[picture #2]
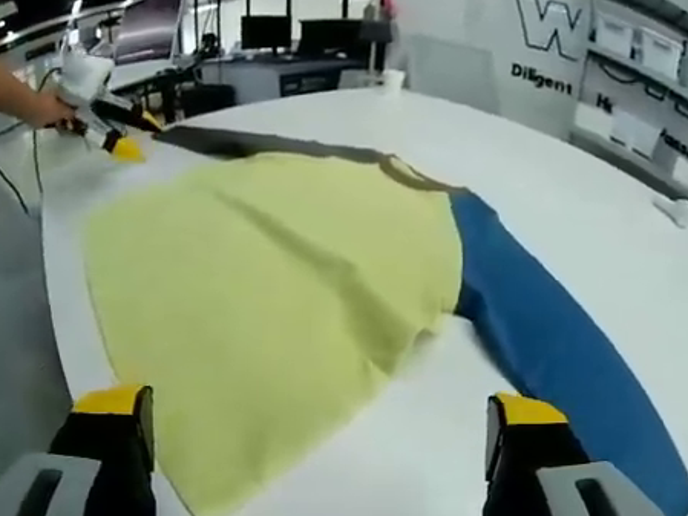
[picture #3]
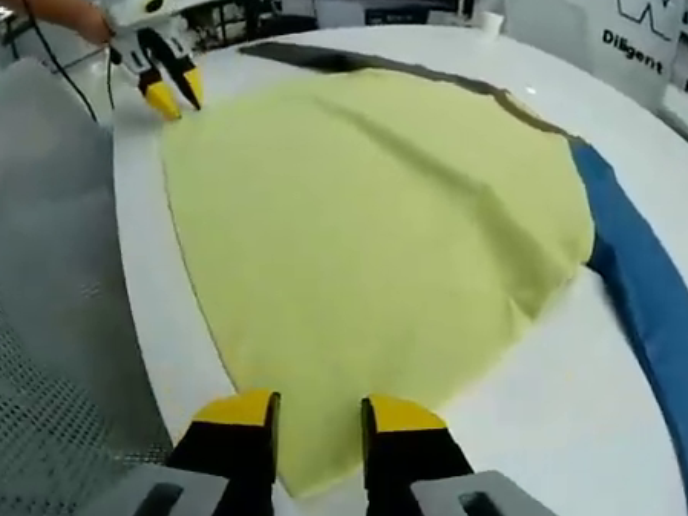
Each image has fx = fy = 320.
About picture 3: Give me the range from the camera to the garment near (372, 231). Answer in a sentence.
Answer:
Seen from the camera, the garment near (372, 231) lies at a depth of 19.0 cm.
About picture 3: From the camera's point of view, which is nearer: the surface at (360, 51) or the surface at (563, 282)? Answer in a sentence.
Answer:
Of the two, the surface at (360, 51) and the surface at (563, 282), the one nearest the camera is the surface at (563, 282).
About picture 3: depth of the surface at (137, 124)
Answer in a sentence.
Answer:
Along the camera's viewing axis, the surface at (137, 124) is 30.7 cm out.
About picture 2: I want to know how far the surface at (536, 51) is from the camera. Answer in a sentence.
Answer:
The distance between the lens and the surface at (536, 51) is 179.7 cm.
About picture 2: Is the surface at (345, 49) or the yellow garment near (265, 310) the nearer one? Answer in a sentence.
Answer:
Looking at the surface at (345, 49) and the yellow garment near (265, 310), the camera sits closer to the yellow garment near (265, 310).
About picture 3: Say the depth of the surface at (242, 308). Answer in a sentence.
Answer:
The camera sees the surface at (242, 308) at a depth of 15.4 cm.
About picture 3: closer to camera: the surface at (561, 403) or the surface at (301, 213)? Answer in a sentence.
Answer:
In the depth comparison of the surface at (561, 403) and the surface at (301, 213), the closer one is the surface at (561, 403).
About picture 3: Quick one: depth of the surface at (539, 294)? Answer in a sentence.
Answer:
The photo places the surface at (539, 294) at a depth of 15.4 cm.
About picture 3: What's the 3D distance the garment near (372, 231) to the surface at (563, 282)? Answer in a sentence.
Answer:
A straight line from the garment near (372, 231) to the surface at (563, 282) would be 12.4 cm long.
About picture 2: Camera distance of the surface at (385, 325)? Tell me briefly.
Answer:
The scene depth at the surface at (385, 325) is 20.7 cm.
